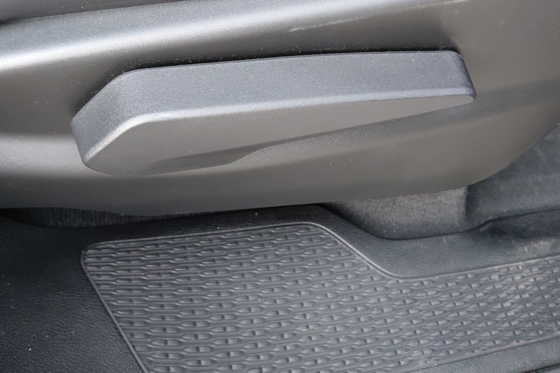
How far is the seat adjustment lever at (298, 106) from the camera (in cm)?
28.8
